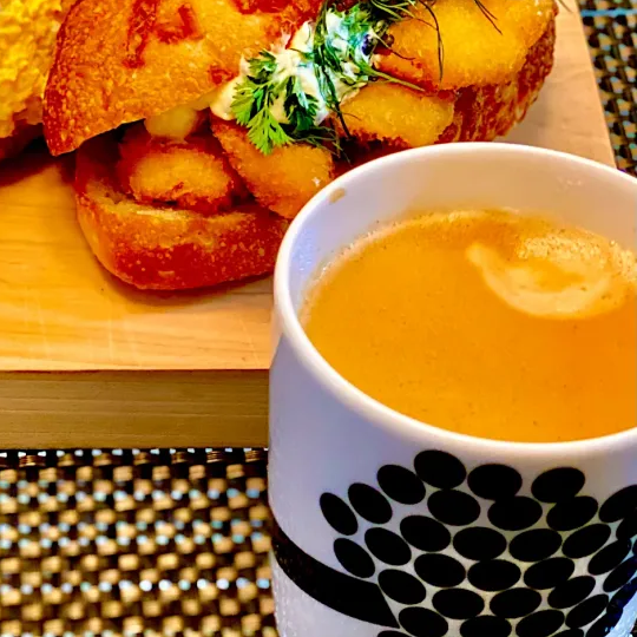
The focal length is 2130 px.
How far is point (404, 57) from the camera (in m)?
0.418
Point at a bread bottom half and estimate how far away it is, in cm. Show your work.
Location: (251, 224)
Edges: (96, 253), (549, 72)
Span in the image = √((549 − 96)² + (253 − 72)²) = 488 px
Physical span ≈ 9.7 cm
Depth = focal length × physical span / span in the image = 2130 × 9.7 / 488 = 42.3 cm
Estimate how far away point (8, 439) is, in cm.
43.3
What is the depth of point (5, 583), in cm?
41.6
